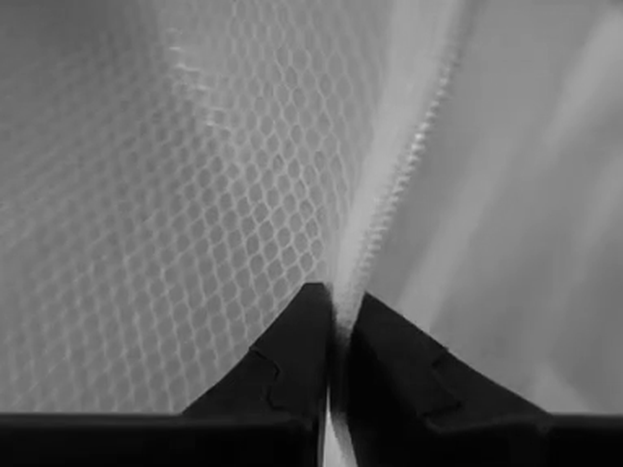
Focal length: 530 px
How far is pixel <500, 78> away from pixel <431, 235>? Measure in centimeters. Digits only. 12.6
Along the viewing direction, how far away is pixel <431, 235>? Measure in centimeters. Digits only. 24.1
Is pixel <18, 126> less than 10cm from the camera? No
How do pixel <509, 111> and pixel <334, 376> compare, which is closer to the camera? pixel <334, 376>
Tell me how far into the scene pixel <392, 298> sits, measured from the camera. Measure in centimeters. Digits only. 21.9
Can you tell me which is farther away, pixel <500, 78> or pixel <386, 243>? pixel <500, 78>
